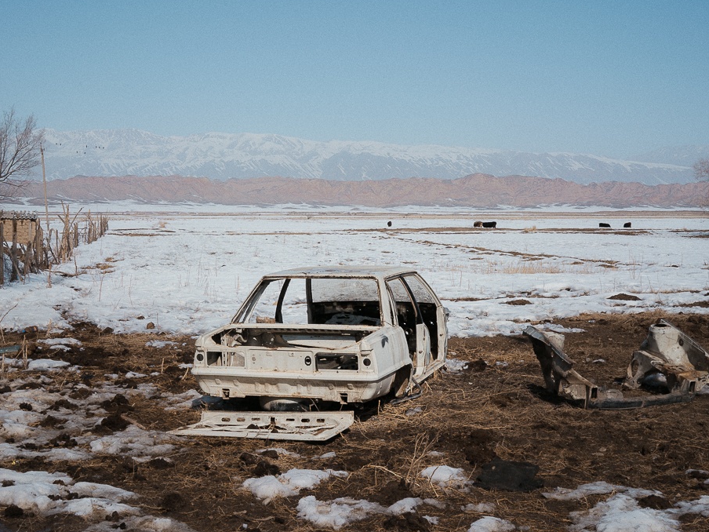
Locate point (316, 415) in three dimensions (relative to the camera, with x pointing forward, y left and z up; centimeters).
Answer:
(637, 33, -129)

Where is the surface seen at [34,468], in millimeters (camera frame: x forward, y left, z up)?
(5470, 2379, -1506)

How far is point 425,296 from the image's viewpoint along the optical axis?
941 cm

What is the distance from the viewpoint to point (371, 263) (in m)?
25.1

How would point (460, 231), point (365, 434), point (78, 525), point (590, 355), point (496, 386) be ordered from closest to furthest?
point (78, 525) < point (365, 434) < point (496, 386) < point (590, 355) < point (460, 231)

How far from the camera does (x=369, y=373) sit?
20.1 feet

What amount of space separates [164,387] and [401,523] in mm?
4761

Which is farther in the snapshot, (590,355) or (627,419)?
(590,355)

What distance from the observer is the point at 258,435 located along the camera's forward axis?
6085mm

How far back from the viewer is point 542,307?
47.3ft

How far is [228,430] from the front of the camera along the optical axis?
624cm

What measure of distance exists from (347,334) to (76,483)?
3.13 metres

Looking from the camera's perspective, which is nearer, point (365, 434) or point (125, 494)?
point (125, 494)

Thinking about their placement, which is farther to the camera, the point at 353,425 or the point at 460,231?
the point at 460,231

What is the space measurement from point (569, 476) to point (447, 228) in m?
56.4

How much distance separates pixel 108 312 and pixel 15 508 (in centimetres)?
958

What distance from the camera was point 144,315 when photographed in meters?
13.5

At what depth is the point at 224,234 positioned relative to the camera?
50303mm

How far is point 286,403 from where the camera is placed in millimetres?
6609

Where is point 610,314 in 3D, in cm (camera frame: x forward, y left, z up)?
(1359, -472, -89)

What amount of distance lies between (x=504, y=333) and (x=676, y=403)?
469 cm

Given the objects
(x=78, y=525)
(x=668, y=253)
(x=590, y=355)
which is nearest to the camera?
(x=78, y=525)

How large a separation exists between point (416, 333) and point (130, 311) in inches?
311
